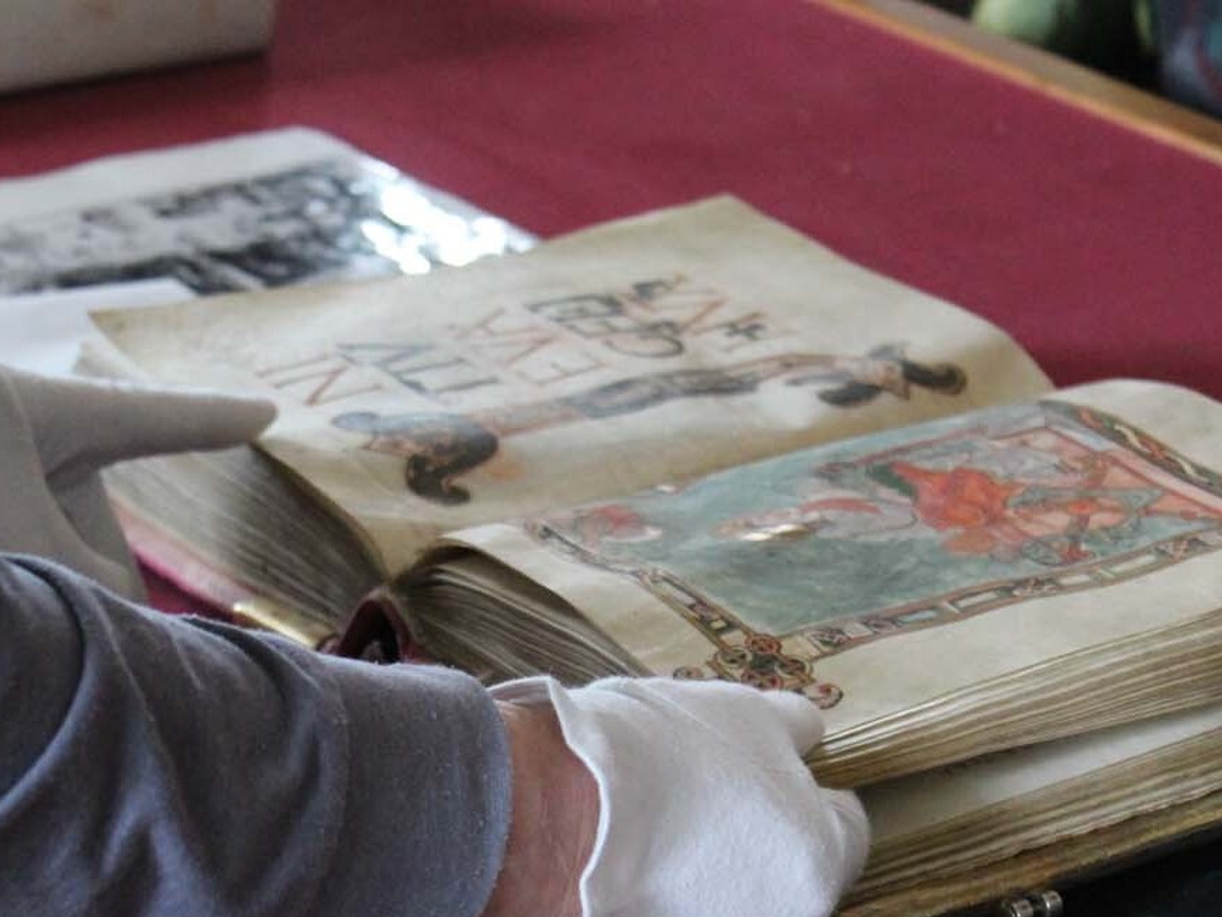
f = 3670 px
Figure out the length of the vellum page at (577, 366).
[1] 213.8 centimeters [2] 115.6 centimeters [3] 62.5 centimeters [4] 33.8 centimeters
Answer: [4]
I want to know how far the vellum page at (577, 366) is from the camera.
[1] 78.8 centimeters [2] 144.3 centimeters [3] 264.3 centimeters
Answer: [2]
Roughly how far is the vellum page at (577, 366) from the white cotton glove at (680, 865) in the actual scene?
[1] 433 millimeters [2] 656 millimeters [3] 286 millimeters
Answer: [1]
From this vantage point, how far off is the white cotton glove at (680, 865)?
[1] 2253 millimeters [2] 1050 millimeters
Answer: [2]
